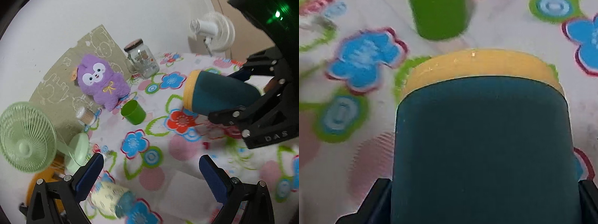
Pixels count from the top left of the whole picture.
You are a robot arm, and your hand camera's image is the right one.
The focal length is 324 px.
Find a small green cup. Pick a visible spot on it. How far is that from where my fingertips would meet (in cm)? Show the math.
Where the fingertips would meet: at (487, 191), depth ~ 12.9 cm
Small green cup: at (438, 3), depth ~ 25.1 cm
Forward = object depth - fingertip depth = 25.1 - 12.9 = 12.2 cm
Right of the fingertips ~ -3.9 cm
Down from the fingertips ~ -11.6 cm
Total distance = sqrt(forward**2 + right**2 + down**2) = sqrt(12.2**2 + (-3.9)**2 + (-11.6)**2) = 17.3 cm
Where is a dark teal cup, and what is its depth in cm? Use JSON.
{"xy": [488, 206], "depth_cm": 8.4}
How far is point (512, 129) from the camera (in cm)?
9.4
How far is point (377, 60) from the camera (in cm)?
27.2
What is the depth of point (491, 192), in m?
0.09
